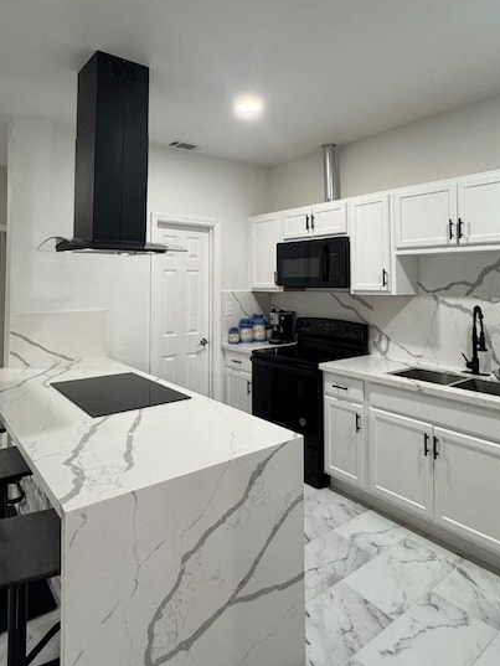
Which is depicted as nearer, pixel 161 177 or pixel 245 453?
pixel 245 453

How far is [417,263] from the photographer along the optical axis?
3.19 m

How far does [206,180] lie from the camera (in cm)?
393

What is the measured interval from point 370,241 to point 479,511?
5.69ft

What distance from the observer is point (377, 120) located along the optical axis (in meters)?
3.09

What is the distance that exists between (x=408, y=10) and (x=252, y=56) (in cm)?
78

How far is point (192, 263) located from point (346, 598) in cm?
271

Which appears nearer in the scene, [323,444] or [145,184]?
[145,184]

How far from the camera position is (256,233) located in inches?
164

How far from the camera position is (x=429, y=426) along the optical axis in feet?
8.70

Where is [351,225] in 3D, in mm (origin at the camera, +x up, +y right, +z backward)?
(843, 767, -3254)

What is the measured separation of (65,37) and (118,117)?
17.4 inches

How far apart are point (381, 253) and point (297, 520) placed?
77.9 inches

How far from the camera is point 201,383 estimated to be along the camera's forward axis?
4.17 meters

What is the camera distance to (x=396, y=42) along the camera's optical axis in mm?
2014

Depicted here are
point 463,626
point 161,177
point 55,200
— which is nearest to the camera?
point 463,626

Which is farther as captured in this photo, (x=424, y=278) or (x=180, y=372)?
(x=180, y=372)

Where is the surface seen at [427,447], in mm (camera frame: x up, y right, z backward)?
(-614, 1003, -2678)

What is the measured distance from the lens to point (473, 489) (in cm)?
251

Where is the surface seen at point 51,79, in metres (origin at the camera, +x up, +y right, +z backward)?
(1.52, -1.19, -2.34)

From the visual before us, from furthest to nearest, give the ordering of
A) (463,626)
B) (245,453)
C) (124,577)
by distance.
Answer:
(463,626) → (245,453) → (124,577)

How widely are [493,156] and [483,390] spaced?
1.48 meters

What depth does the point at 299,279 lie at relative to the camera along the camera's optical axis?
12.0 feet
